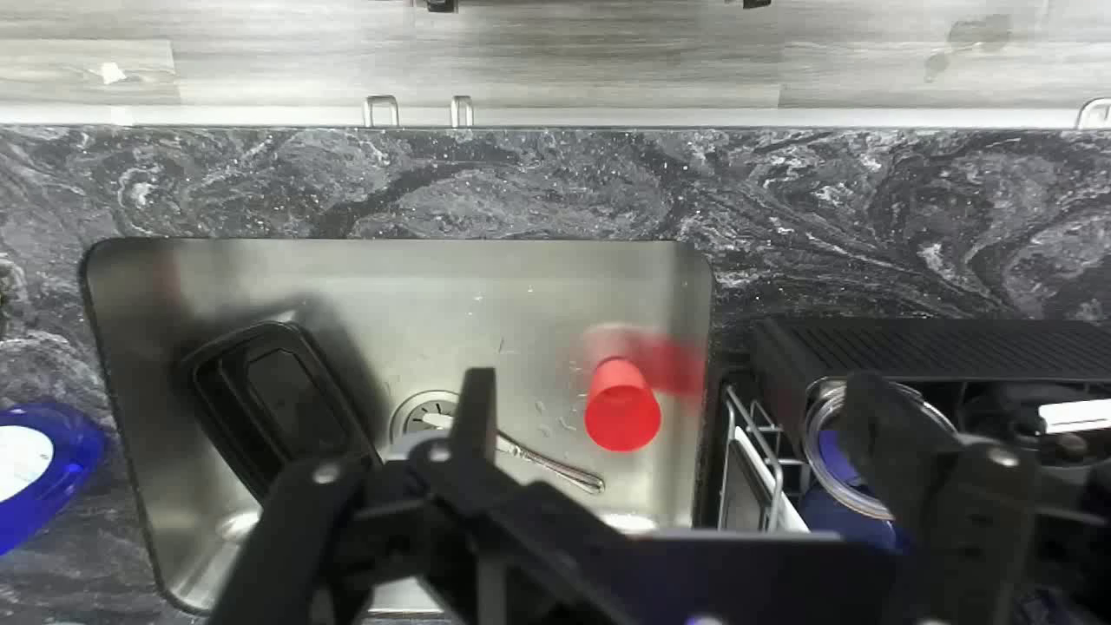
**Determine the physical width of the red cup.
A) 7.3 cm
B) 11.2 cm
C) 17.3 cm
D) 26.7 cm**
A

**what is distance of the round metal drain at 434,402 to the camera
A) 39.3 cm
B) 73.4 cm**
B

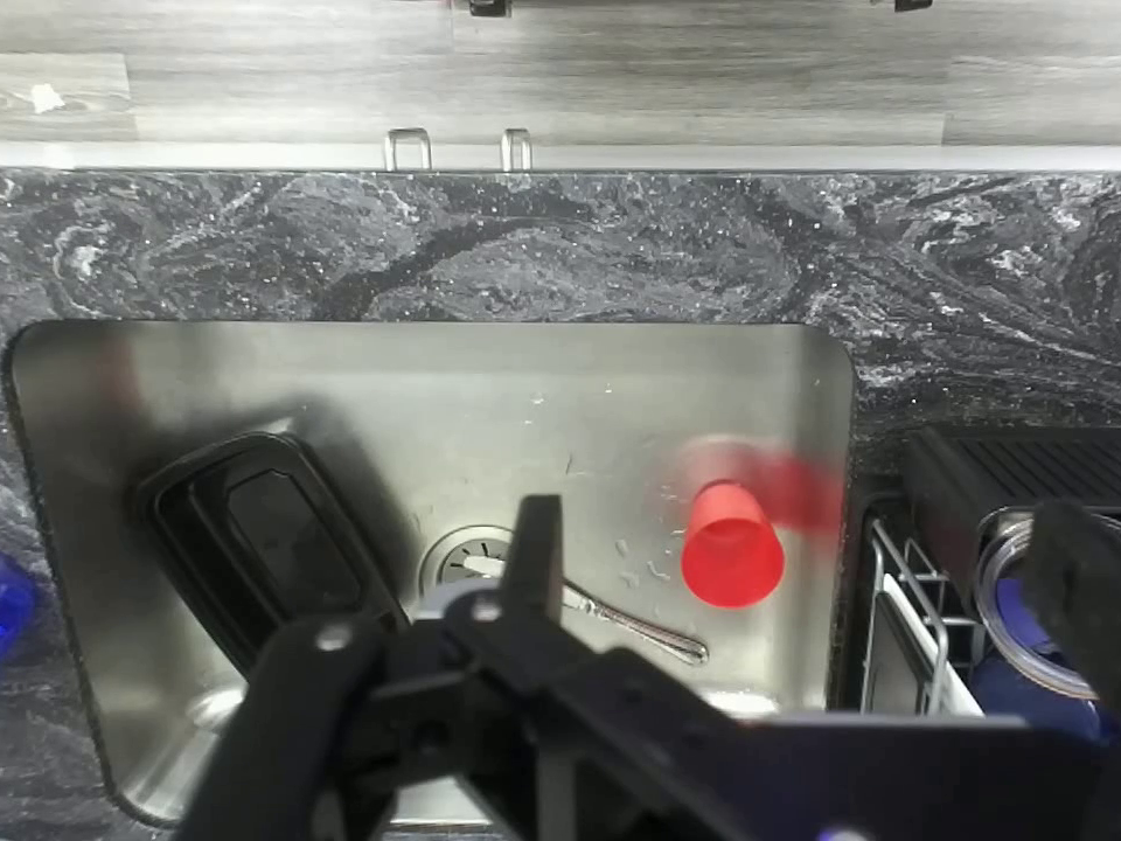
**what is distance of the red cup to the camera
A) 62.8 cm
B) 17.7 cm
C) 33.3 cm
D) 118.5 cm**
A

